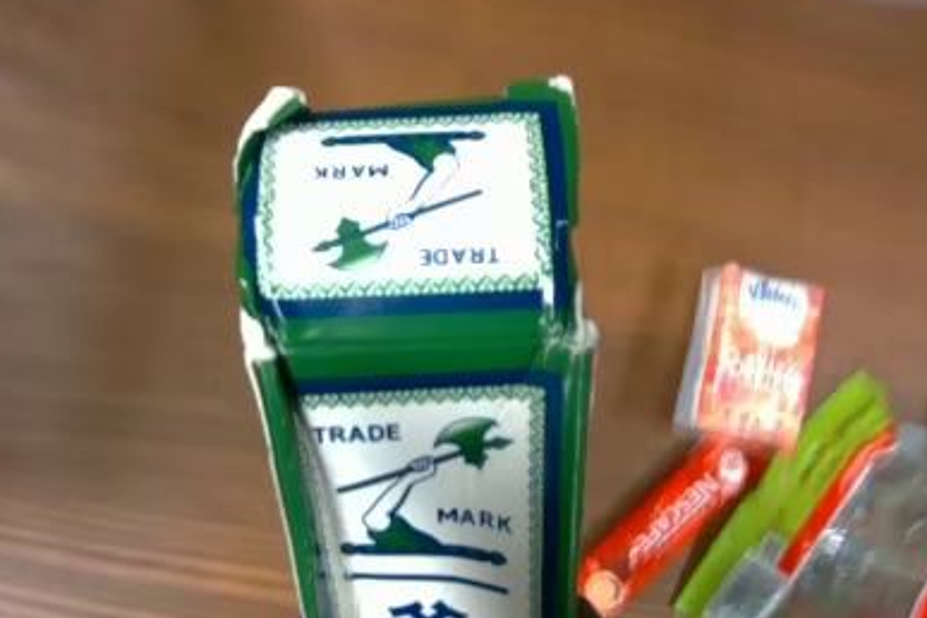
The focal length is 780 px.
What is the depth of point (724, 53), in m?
0.37
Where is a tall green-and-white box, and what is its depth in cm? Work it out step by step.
Location: (417, 413)
Edges: (269, 451), (584, 431)
Size in pixels = √((584 − 269)² + (451 − 431)²) = 316 px
Physical size ≈ 2.6 cm
Distance from the camera = focal length × physical size / size in pixels = 780 × 2.6 / 316 = 6.4 cm
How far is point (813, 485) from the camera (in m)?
0.36
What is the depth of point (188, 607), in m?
0.34
